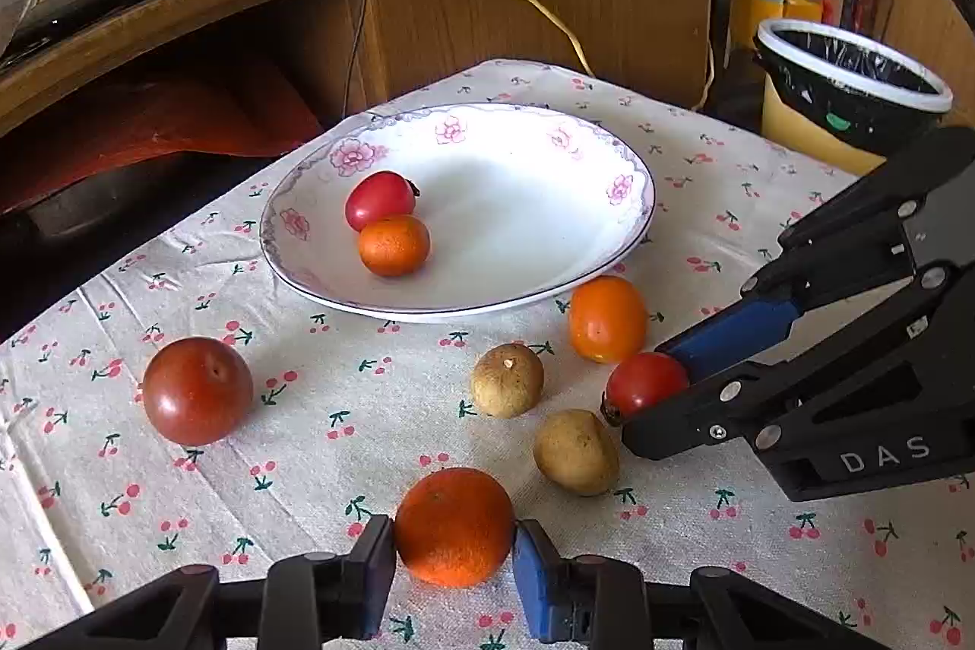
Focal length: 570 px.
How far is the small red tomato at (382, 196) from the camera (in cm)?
27.0
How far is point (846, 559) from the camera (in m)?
0.145
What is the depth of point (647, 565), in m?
0.158
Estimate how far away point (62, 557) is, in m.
0.171
